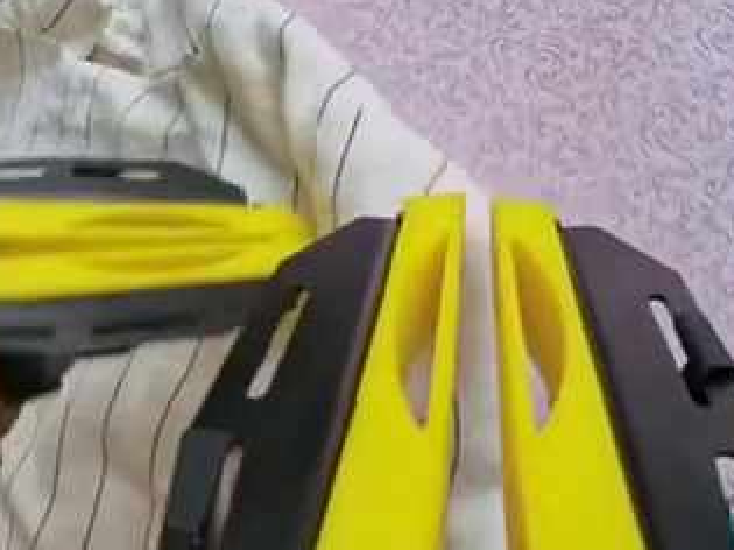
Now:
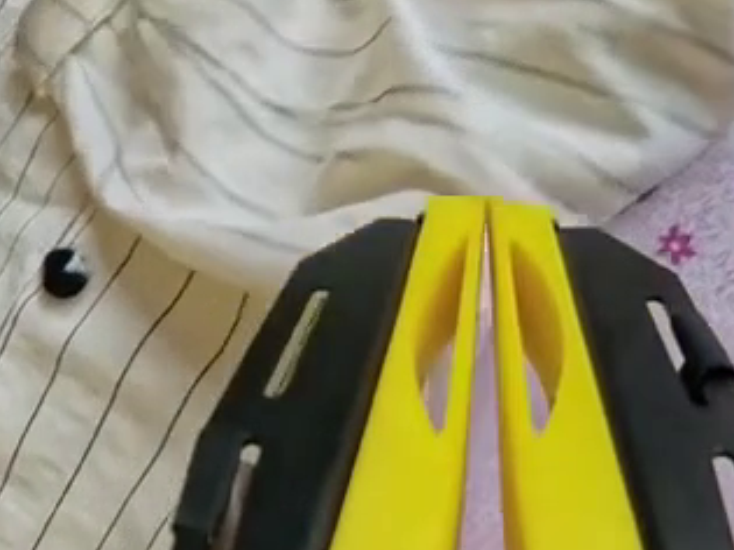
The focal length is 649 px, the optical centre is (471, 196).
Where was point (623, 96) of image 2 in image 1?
out of view
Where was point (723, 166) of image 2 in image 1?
out of view
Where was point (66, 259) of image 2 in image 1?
out of view
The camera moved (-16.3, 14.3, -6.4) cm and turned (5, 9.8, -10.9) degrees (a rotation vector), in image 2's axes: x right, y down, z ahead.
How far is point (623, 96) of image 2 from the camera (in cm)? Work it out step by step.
In image 1: out of view, so can't triangulate
Estimated depth: about 19.2 cm
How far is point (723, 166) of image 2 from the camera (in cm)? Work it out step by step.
In image 1: out of view, so can't triangulate
Estimated depth: about 21.7 cm
